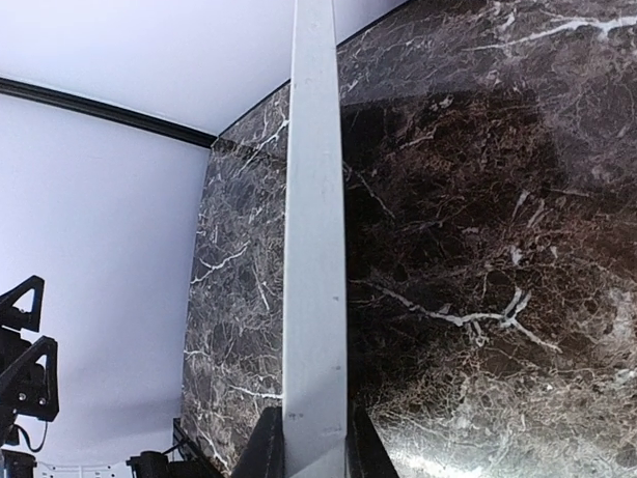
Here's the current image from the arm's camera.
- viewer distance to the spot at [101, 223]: 0.710 m
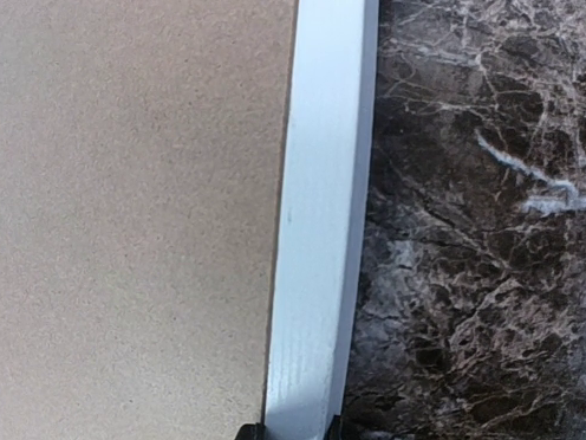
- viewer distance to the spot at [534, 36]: 0.076 m
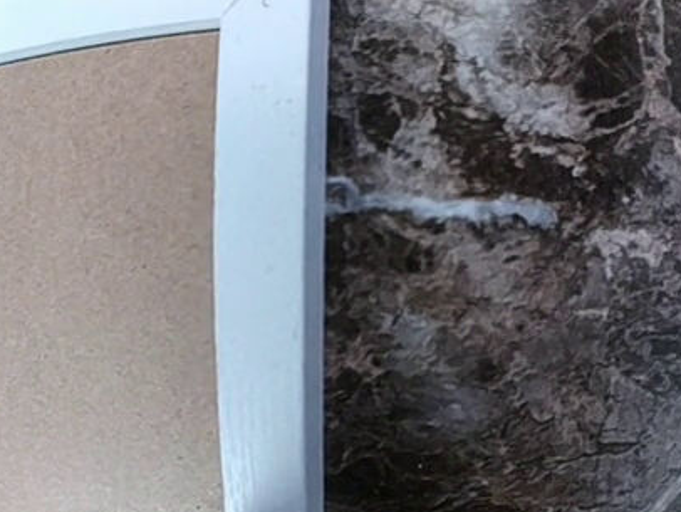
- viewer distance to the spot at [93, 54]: 0.101 m
